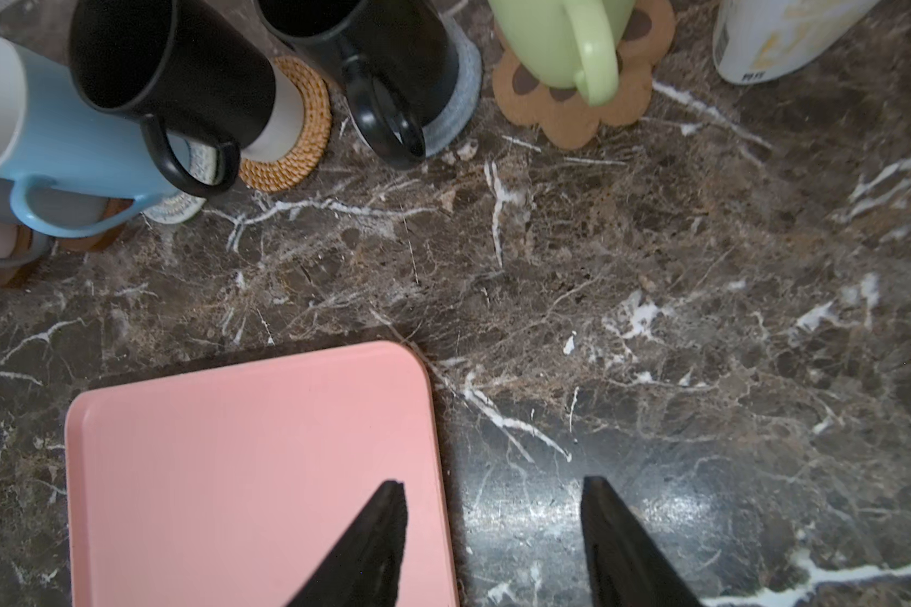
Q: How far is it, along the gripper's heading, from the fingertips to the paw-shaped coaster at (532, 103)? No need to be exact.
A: roughly 21cm
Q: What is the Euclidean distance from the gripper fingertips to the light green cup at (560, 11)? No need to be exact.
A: roughly 18cm
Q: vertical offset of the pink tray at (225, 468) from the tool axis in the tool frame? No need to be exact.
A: 17cm down
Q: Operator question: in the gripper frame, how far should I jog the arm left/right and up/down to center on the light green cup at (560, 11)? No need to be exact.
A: 3cm right, 12cm up
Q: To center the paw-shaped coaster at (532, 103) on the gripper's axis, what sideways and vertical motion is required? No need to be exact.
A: 3cm right, 8cm up
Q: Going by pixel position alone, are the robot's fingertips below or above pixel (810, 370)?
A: below
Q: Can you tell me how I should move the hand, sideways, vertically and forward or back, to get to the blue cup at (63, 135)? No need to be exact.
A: 29cm left, 7cm up, 20cm forward
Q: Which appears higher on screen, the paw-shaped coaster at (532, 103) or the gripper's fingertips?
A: the paw-shaped coaster at (532, 103)
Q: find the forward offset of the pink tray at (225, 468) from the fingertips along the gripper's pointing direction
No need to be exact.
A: roughly 15cm
